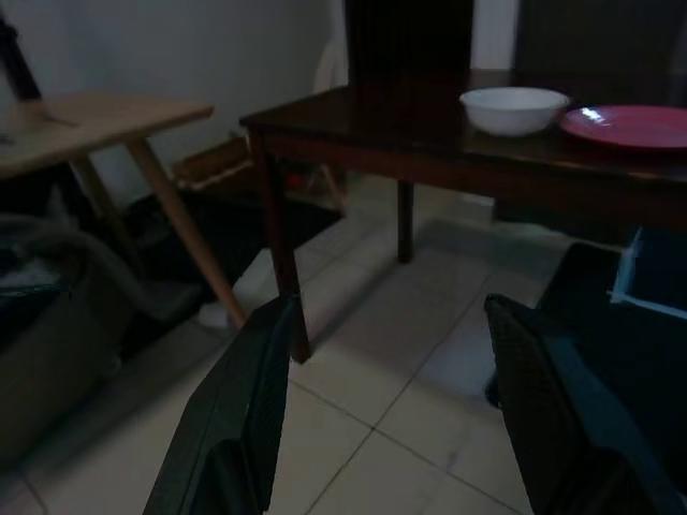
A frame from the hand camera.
(1) What depth would a depth sensor at the camera report for the spot at (238, 418)?
(A) 26.5 cm (B) 13.5 cm (C) 6.9 cm (D) 51.7 cm
Solution: C
(2) Give me the depth of the spot at (653, 179).
(A) 77.7 cm (B) 131.4 cm (C) 222.1 cm (D) 46.0 cm
Solution: D
(3) Depth comparison between the spot at (83, 373) and the spot at (615, 281): which is farther?
(A) the spot at (83, 373) (B) the spot at (615, 281)
Solution: B
(4) depth from camera for the spot at (56, 270)
(A) 130.8 cm (B) 188.3 cm (C) 270.9 cm (D) 90.9 cm
Solution: D
